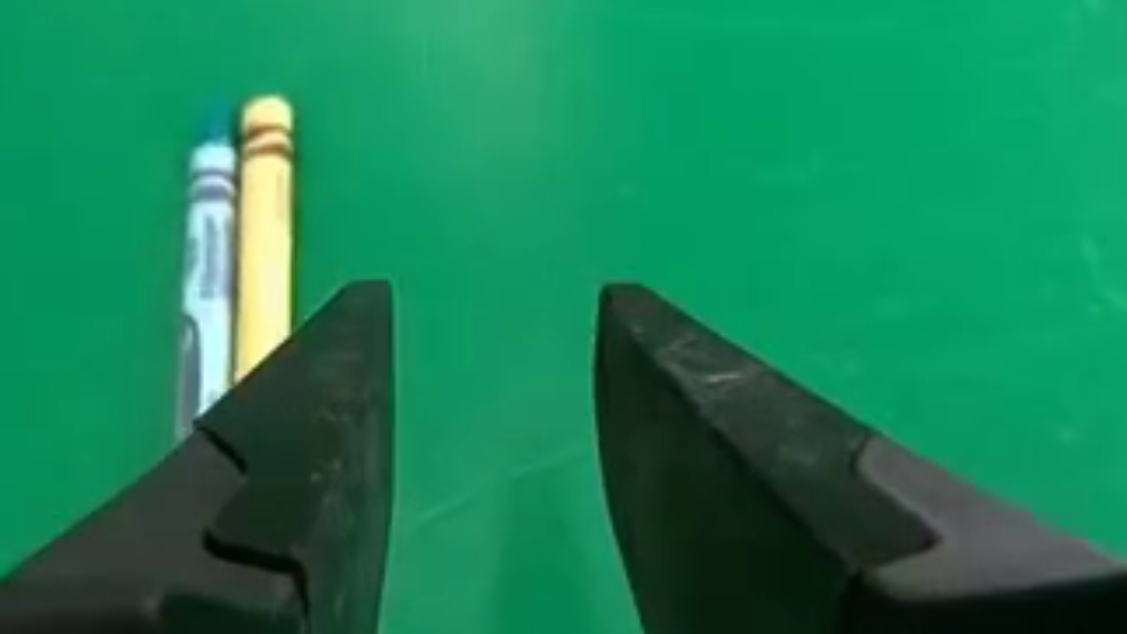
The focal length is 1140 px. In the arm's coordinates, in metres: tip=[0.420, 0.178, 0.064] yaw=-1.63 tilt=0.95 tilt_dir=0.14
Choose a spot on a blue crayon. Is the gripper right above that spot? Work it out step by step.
Blue crayon: pixel (211, 218)
Where the gripper would land: (601, 515)
Error right in the picture ≈ -0.058 m
Error up in the picture ≈ 0.049 m
Picture right, in the arm's axes = (cos(yaw), sin(yaw)) = (cos(-1.63), sin(-1.63)) = (-0.059, -0.998)
Picture up, in the arm's axes = (-sin(yaw), cos(yaw)) = (0.998, -0.059)
Move = error right * picture right + error up * picture up = -0.058 * (-0.059, -0.998) + 0.049 * (0.998, -0.059) = (0.052, 0.055) m
Target = tip + move = (0.420, 0.178) + (0.052, 0.055) = (0.472, 0.233) m
Distance to move = sqrt(0.052^2 + 0.055^2) = 0.076 m
Lined up (within 0.02 m)? 0.076 >= 0.02, so no
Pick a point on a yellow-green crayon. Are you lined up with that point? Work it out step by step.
Yellow-green crayon: pixel (264, 127)
Where the gripper would land: (601, 515)
Error right in the picture ≈ -0.050 m
Error up in the picture ≈ 0.065 m
Picture right, in the arm's axes = (cos(yaw), sin(yaw)) = (cos(-1.63), sin(-1.63)) = (-0.059, -0.998)
Picture up, in the arm's axes = (-sin(yaw), cos(yaw)) = (0.998, -0.059)
Move = error right * picture right + error up * picture up = -0.050 * (-0.059, -0.998) + 0.065 * (0.998, -0.059) = (0.068, 0.046) m
Target = tip + move = (0.420, 0.178) + (0.068, 0.046) = (0.488, 0.224) m
Distance to move = sqrt(0.068^2 + 0.046^2) = 0.082 m
Lined up (within 0.02 m)? 0.082 >= 0.02, so no
